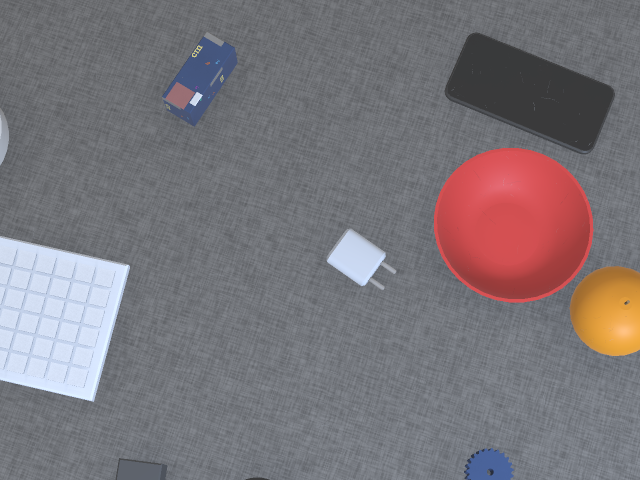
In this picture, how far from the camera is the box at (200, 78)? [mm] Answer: ~1133 millimeters
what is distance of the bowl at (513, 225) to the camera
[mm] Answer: ~1137 millimeters
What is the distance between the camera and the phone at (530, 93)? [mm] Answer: ~1163 millimeters
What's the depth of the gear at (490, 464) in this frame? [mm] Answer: ~1069 millimeters
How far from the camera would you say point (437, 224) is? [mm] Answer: ~1098 millimeters
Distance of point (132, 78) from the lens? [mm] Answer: ~1176 millimeters
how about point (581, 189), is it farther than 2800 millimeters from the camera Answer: No
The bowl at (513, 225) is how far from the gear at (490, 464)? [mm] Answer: ~227 millimeters
